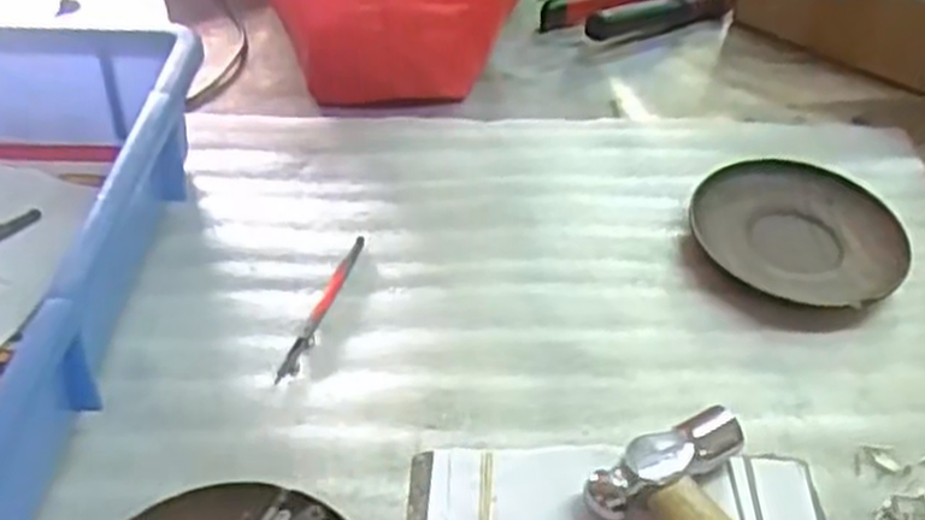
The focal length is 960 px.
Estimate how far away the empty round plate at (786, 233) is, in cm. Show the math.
Opposite edges: (691, 196), (910, 269)
Physical size ≈ 12.6 cm
Apparent size = √((910 - 691)² + (269 - 196)²) = 231 px
Distance = focal length × physical size / apparent size = 960 × 12.6 / 231 = 52.4 cm
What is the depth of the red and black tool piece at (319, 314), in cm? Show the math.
Opposite edges: (362, 235), (277, 383)
Physical size ≈ 8.4 cm
Apparent size = √((362 - 277)² + (383 - 235)²) = 171 px
Distance = focal length × physical size / apparent size = 960 × 8.4 / 171 = 47.2 cm
